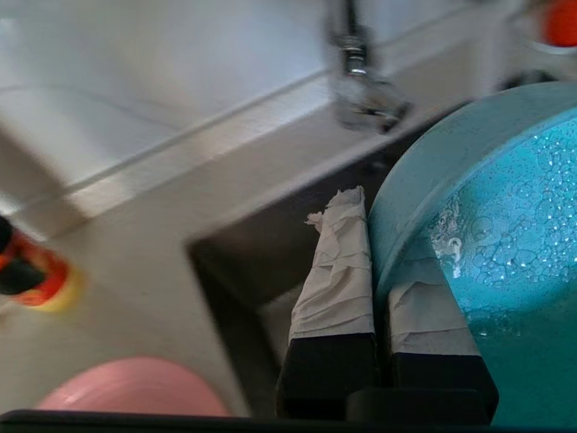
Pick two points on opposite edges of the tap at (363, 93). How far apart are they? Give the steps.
Physical size ≈ 12.7 cm
Edge pixels: (327, 25), (385, 132)
Apparent size = √((385 - 327)² + (132 - 25)²) = 122 px
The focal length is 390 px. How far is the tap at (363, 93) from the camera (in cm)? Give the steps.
Distance = focal length × physical size / apparent size = 390 × 12.7 / 122 = 40.6 cm
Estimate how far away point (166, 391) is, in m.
0.320
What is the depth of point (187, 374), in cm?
31.4
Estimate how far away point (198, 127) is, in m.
0.447
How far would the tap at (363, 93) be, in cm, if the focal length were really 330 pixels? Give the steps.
Distance = focal length × physical size / apparent size = 330 × 12.7 / 122 = 34.4 cm
